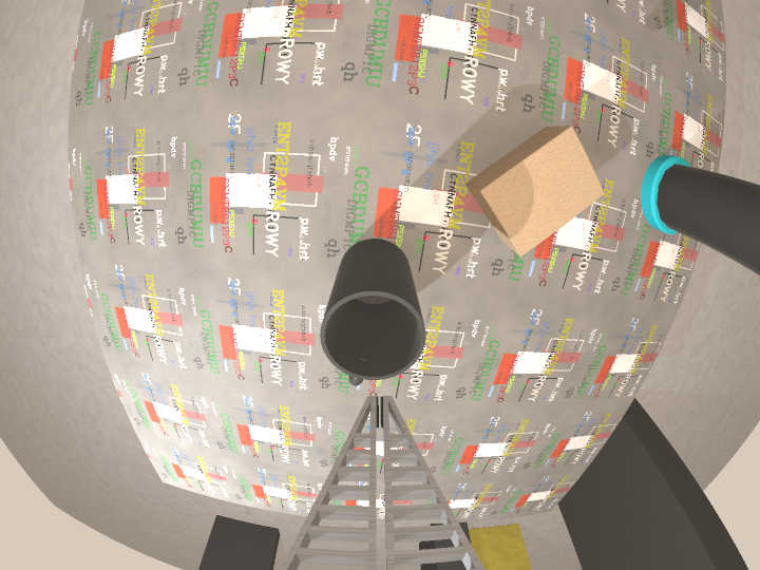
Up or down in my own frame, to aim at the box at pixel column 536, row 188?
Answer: up
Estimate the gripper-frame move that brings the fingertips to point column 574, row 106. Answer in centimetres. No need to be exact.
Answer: right 19 / up 16 / forward 18
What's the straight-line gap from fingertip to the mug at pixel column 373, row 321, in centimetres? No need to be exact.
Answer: 15
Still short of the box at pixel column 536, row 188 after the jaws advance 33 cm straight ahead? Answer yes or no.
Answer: no
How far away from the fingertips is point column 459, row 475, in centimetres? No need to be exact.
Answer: 41
